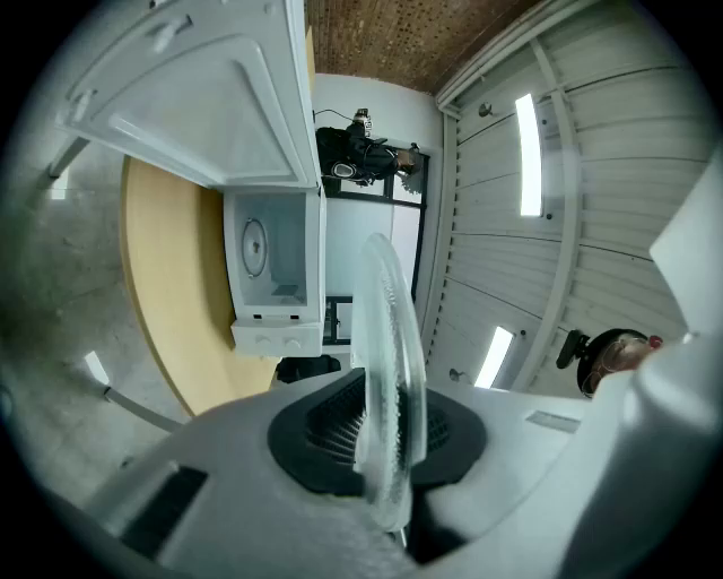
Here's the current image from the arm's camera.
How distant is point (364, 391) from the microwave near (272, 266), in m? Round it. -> 0.61 m.
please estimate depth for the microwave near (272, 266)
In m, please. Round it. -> 0.58 m.
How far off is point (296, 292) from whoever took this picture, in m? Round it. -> 0.50 m.
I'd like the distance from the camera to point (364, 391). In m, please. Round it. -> 0.10 m.
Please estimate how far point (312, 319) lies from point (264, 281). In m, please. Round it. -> 0.25 m.
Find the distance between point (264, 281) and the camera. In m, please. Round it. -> 0.53 m.
